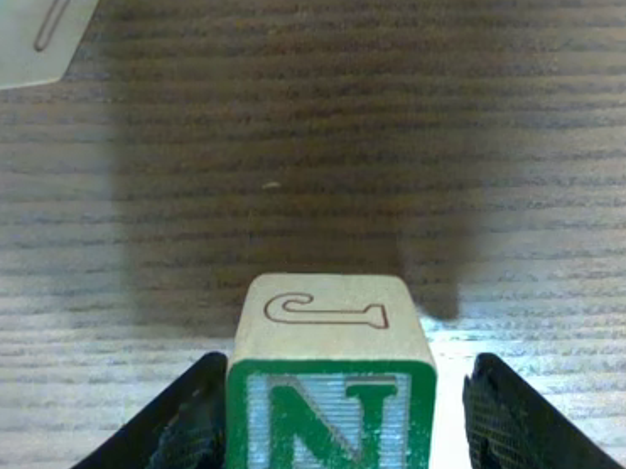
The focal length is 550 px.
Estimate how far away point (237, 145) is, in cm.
9.7
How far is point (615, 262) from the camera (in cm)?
10.7
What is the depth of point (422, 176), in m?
0.101
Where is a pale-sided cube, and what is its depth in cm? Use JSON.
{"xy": [331, 370], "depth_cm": 7.6}
